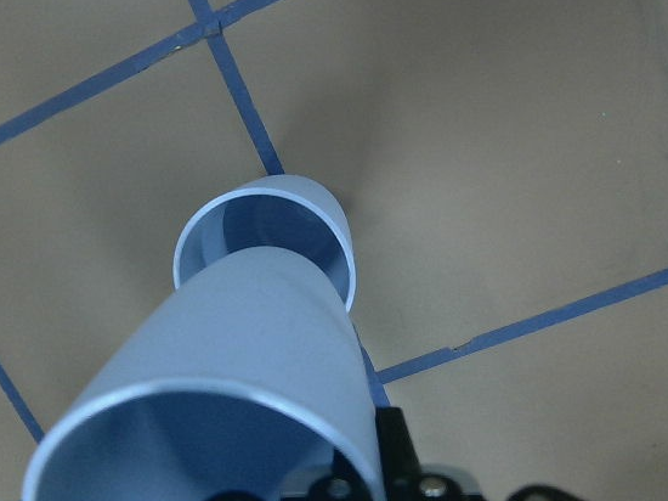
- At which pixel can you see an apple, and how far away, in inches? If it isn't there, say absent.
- absent
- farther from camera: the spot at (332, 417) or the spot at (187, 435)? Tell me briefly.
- The spot at (187, 435), by depth.
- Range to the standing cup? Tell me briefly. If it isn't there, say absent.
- About 13.2 inches from the camera.
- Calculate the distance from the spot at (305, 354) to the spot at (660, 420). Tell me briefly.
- Somewhere around 12.7 inches.
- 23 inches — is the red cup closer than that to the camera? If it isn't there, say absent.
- absent
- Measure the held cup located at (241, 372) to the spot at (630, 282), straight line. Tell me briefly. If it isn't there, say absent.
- Somewhere around 11.6 inches.
